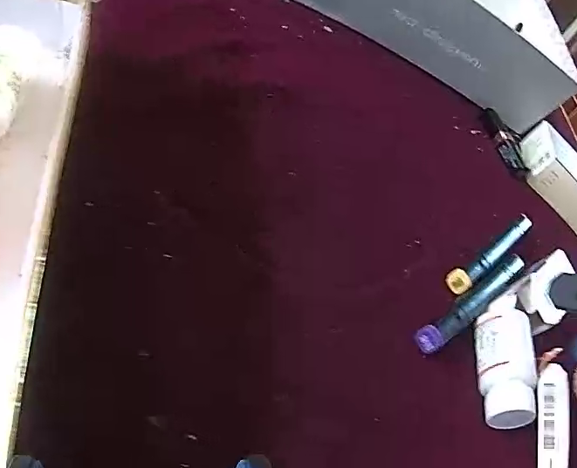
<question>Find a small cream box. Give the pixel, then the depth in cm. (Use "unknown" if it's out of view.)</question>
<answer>[568, 178], 47 cm</answer>
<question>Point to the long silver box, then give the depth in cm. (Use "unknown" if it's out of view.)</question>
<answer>[429, 8], 42 cm</answer>
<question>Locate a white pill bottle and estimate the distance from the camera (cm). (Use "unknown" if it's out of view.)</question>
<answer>[504, 364], 28 cm</answer>
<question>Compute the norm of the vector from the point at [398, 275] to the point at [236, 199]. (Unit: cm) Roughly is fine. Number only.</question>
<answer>10</answer>
